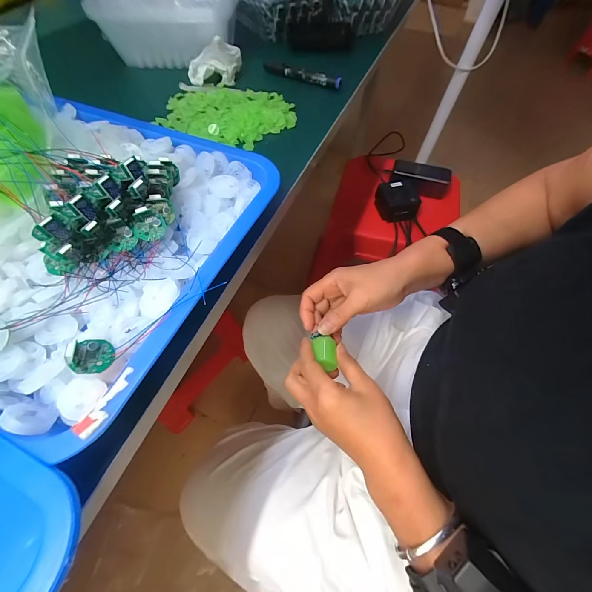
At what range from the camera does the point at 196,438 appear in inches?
33.34

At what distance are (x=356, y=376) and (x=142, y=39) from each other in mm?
551

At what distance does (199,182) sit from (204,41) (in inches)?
11.06

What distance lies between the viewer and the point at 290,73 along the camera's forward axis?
424 millimetres

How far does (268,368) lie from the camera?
0.503 meters

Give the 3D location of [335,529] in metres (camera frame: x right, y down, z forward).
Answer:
(0.045, 0.265, 0.322)

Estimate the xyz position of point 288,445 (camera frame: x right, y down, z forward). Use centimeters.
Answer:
(-1.0, 22.0, 41.7)

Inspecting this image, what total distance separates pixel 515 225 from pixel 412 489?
0.299m

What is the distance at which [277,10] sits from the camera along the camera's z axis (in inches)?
16.93

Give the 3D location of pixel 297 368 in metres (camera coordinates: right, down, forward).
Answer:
(0.002, 0.077, 0.303)

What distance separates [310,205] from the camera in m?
1.236

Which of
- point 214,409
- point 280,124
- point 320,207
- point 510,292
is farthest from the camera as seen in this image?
point 320,207

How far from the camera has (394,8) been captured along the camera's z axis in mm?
508

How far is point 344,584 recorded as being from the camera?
0.302 meters

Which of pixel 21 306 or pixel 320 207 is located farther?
pixel 320 207

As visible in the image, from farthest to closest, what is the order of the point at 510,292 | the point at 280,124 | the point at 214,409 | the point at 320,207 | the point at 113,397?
1. the point at 320,207
2. the point at 214,409
3. the point at 280,124
4. the point at 510,292
5. the point at 113,397

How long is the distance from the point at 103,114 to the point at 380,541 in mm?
569

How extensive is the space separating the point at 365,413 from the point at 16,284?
30.3cm

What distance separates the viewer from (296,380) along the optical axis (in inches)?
11.50

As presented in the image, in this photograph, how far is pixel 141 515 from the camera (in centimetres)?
73.7

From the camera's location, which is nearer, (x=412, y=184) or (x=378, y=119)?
(x=412, y=184)

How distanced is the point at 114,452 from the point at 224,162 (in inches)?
10.49

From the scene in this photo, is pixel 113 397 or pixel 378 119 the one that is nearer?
pixel 113 397
